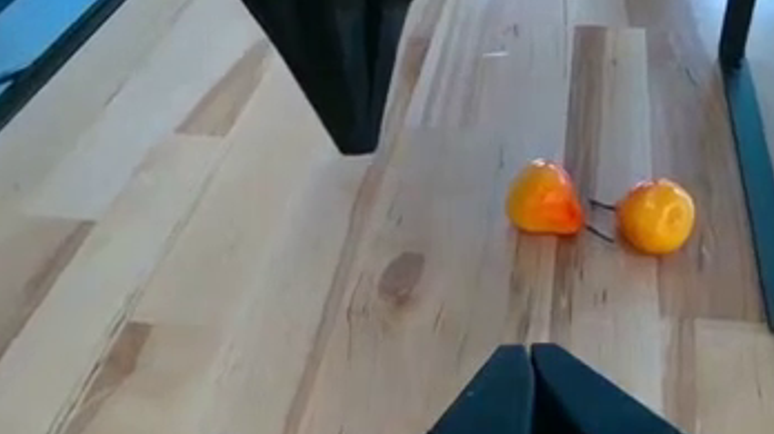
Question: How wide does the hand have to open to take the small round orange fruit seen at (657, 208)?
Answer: 3.2 centimetres

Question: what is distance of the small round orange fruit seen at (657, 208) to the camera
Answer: 30.3 centimetres

